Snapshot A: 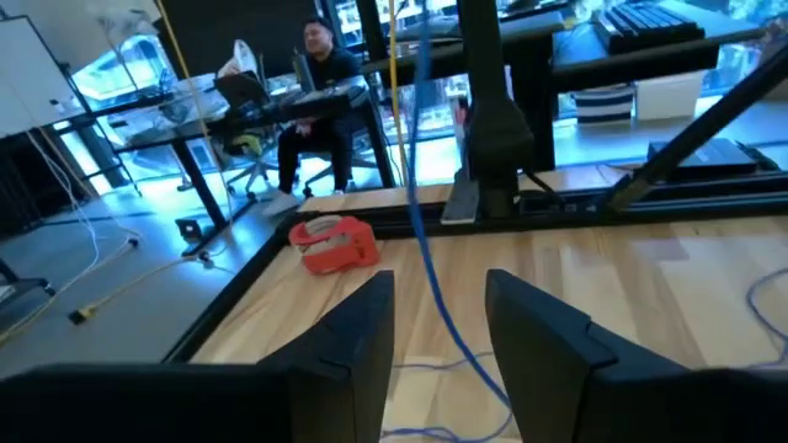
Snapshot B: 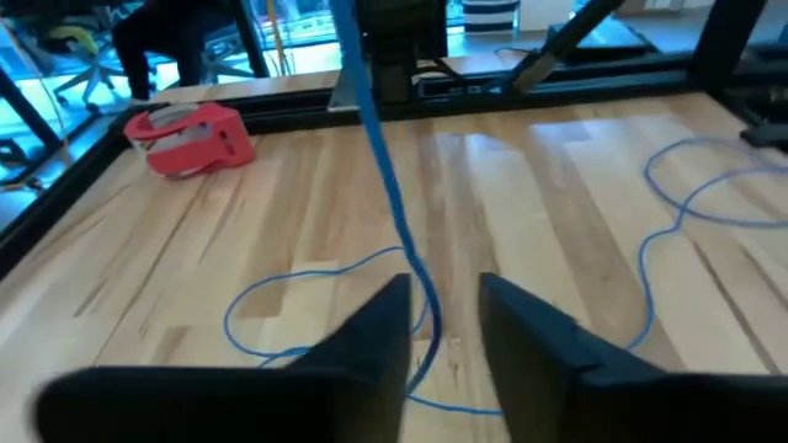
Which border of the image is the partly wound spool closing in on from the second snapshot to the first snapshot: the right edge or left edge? right edge
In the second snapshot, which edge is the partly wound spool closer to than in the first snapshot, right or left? left
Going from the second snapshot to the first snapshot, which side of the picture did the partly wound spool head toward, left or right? right
